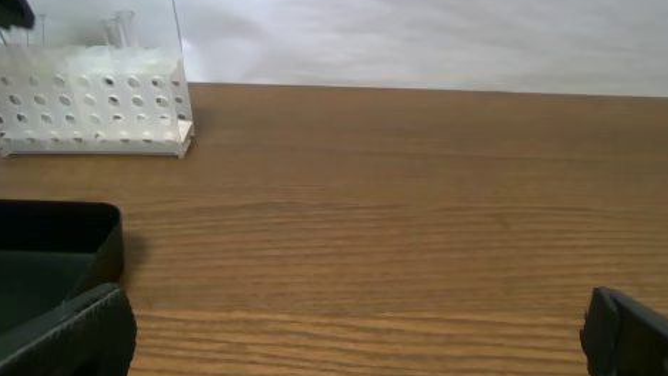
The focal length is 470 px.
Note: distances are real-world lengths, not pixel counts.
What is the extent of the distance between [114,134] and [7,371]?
0.427 metres

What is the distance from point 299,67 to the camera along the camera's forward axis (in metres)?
0.614

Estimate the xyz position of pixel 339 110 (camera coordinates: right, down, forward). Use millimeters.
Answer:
(8, -94, 559)

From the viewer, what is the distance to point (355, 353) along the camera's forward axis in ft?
0.931

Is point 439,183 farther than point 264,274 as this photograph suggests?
Yes

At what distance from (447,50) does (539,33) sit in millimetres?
116

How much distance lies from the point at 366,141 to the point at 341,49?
0.544ft

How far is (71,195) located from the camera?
414mm

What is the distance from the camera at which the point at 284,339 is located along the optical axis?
29.3cm

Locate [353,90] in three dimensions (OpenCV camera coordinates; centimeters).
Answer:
(2.7, -12.9, 61.2)

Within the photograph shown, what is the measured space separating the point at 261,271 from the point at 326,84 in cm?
34.9

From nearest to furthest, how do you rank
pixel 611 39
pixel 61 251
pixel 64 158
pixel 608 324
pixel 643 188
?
pixel 608 324 → pixel 61 251 → pixel 643 188 → pixel 64 158 → pixel 611 39

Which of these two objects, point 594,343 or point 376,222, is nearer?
point 594,343

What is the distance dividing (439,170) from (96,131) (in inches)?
13.14

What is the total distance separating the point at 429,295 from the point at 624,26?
0.479m

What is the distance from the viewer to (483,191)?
42.4 cm

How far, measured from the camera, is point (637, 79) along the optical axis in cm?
60.3

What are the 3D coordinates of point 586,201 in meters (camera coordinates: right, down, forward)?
(0.230, 0.012, 0.413)

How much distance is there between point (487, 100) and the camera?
593mm

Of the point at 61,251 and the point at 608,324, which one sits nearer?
the point at 608,324

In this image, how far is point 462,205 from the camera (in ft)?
1.331

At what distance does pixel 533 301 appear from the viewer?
31.7cm

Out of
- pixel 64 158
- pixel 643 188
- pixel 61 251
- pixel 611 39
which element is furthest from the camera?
pixel 611 39
